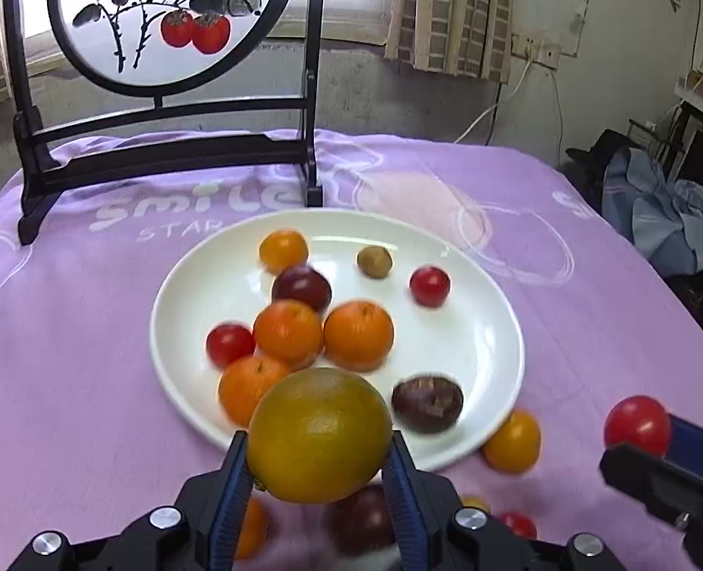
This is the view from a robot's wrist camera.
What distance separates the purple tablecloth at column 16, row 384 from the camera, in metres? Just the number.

0.209

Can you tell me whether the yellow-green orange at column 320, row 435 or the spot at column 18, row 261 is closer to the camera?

yellow-green orange at column 320, row 435

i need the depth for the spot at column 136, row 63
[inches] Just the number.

13.9

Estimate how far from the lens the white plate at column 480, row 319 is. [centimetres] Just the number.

30.5

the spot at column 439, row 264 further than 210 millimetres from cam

Yes.

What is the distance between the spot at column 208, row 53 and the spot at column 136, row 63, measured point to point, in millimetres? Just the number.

91

